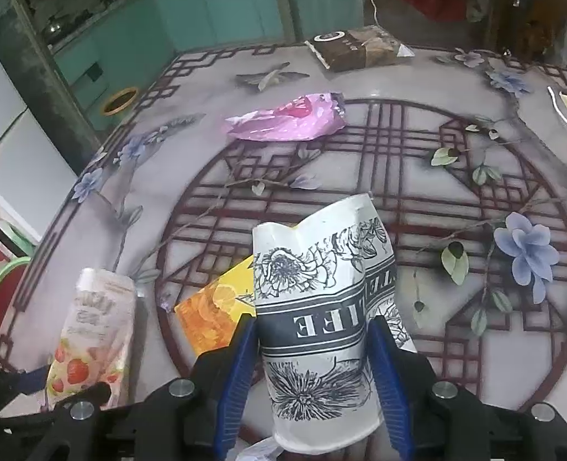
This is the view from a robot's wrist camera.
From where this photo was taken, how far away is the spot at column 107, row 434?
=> 6.4 cm
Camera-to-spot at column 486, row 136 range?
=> 35.3 cm
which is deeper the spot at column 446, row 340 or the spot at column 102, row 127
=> the spot at column 102, row 127
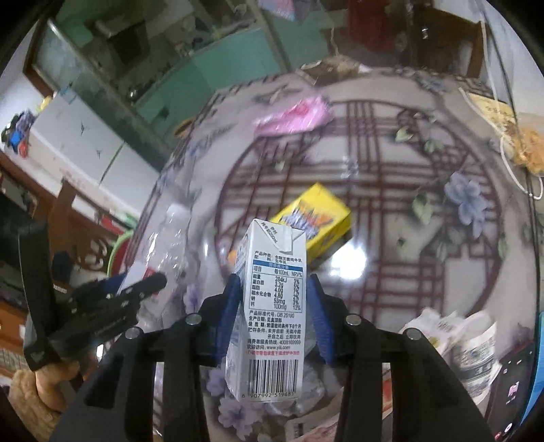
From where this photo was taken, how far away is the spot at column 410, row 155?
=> 24.1 cm
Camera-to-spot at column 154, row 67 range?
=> 180.5 cm
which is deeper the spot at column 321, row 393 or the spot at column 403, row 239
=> the spot at column 403, row 239
